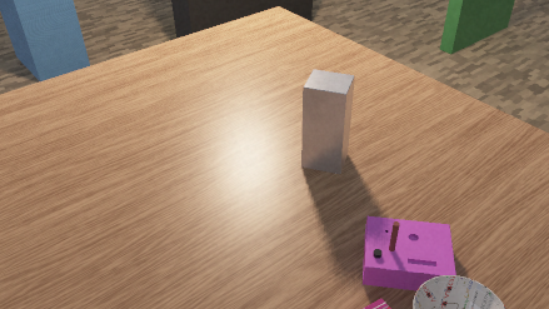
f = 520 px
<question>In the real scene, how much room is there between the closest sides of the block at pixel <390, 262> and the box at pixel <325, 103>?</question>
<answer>137 mm.</answer>
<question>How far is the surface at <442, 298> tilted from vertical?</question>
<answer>40°.</answer>
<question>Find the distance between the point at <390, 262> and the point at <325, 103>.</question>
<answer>260 mm.</answer>
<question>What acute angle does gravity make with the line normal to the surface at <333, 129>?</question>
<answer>90°.</answer>
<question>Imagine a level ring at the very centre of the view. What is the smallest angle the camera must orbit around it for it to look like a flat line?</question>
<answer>37°.</answer>
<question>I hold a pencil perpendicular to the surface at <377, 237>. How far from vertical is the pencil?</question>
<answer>0°.</answer>
